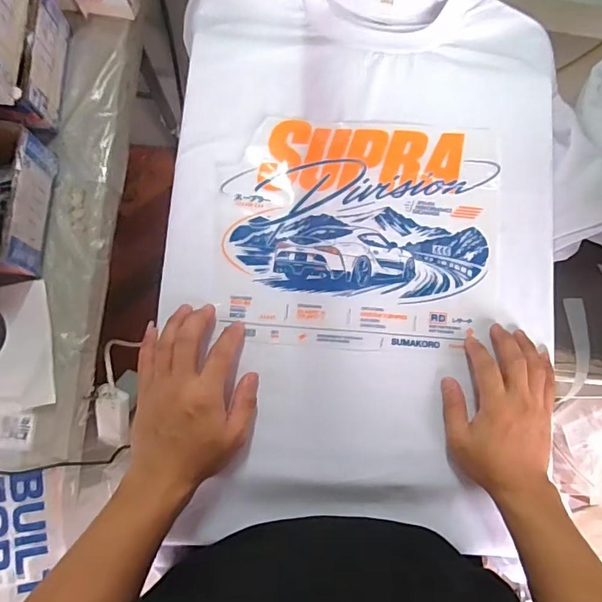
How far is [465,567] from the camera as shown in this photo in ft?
1.367

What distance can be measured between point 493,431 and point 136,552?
12.39 inches

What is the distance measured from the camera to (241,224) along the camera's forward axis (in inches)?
19.22

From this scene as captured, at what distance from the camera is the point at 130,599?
354 mm

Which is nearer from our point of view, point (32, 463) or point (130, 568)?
point (130, 568)

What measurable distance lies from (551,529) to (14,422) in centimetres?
58.2

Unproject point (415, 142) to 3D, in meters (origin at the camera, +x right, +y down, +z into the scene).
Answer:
(0.125, -0.170, 0.508)

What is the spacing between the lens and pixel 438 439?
0.446 meters

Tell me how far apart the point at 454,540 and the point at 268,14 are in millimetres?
594

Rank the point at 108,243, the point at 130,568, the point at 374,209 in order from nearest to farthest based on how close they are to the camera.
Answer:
the point at 130,568 < the point at 374,209 < the point at 108,243

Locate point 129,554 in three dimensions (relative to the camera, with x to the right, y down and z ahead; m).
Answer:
(-0.130, 0.196, 0.361)

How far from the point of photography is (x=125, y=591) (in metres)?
0.351

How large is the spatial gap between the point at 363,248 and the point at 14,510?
1.610 ft

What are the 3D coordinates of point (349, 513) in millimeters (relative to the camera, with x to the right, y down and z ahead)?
(48, 205, 432)

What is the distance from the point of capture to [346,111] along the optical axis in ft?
1.675

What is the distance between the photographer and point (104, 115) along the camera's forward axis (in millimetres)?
658

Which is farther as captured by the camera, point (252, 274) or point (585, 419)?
point (585, 419)

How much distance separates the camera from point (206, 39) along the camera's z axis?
21.10 inches

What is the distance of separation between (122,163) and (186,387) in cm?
39.5

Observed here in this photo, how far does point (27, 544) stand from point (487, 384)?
54.2cm

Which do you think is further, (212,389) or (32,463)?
(32,463)

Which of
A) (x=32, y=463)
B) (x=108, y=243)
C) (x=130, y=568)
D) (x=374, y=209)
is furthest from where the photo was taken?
(x=108, y=243)

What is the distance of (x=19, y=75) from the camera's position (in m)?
0.576
